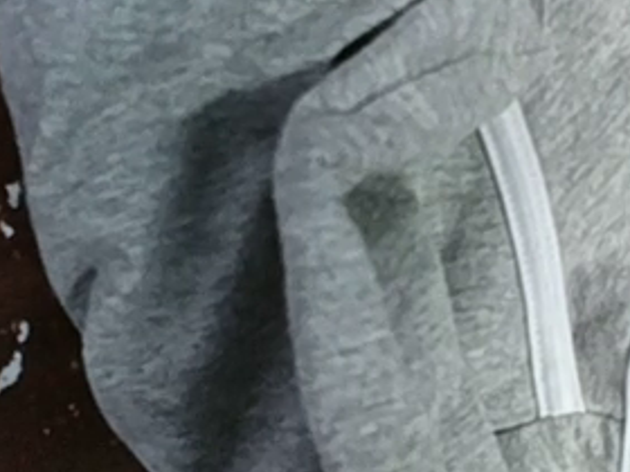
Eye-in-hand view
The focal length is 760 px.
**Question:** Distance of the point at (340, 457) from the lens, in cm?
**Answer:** About 11.0 cm.

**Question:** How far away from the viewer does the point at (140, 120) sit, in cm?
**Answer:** Around 12.2 cm.

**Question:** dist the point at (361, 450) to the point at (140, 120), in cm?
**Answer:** That's roughly 6.3 cm.

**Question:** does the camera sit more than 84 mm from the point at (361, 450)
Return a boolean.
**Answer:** true

